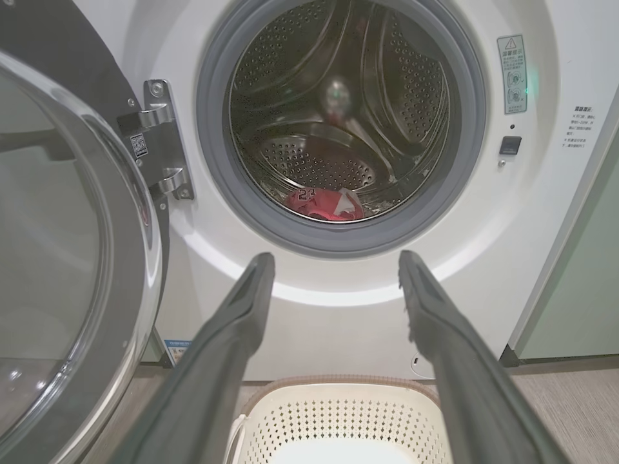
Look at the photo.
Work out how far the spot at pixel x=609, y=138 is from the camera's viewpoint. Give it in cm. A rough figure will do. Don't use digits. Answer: Thirty-three centimetres.
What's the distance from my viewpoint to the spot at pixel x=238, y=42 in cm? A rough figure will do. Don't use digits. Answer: Thirty-two centimetres.
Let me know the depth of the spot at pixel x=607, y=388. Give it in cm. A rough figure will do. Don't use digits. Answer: Fifty-seven centimetres.
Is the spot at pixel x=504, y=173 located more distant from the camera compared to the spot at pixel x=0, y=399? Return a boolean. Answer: True
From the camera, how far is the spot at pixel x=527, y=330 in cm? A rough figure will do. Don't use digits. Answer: Fifty-two centimetres.
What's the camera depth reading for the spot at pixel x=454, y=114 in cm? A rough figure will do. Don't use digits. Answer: Thirty-five centimetres.
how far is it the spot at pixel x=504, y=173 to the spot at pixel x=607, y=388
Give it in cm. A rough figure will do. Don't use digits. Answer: Fifty-eight centimetres.
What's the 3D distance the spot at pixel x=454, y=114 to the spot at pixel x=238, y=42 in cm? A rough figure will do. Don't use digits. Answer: Twenty-five centimetres.
